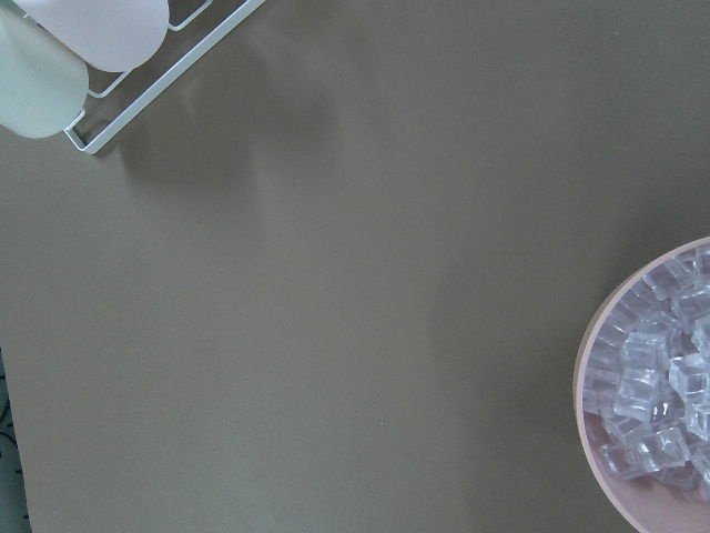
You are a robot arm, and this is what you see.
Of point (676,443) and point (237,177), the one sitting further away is point (237,177).
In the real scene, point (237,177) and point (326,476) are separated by 26.1cm, point to point.
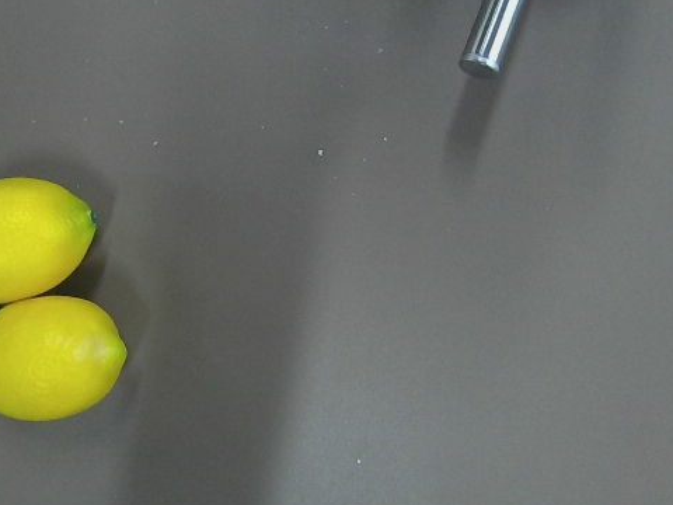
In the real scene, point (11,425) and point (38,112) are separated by 19.1cm, point to point.
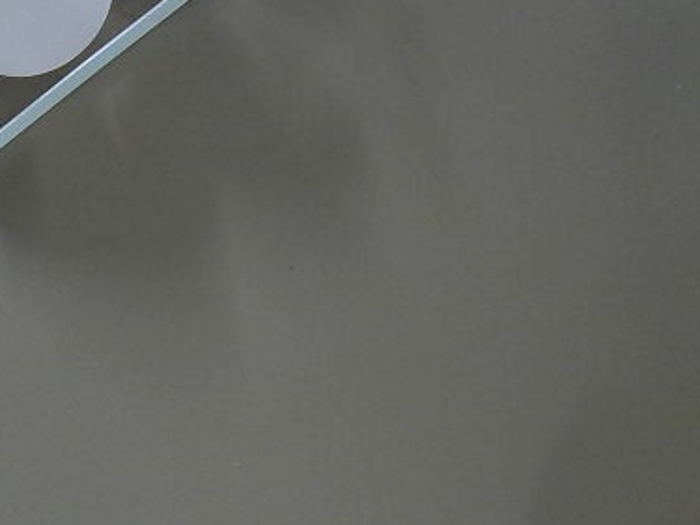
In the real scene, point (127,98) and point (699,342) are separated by 29.8cm, point to point.
